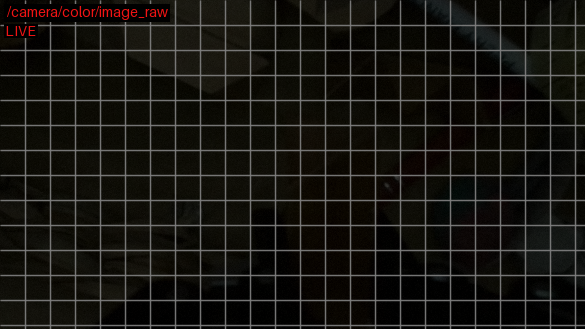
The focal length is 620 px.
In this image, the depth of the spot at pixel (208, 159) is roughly 10.4 inches.
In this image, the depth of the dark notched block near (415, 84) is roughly 9.3 inches.
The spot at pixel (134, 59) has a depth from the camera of 9.0 inches.
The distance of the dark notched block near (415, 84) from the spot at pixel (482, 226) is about 2.4 inches.
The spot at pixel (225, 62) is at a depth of 9.0 inches.
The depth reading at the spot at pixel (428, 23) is 9.7 inches.
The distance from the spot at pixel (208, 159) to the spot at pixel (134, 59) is 2.2 inches.
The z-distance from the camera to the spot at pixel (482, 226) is 9.8 inches.
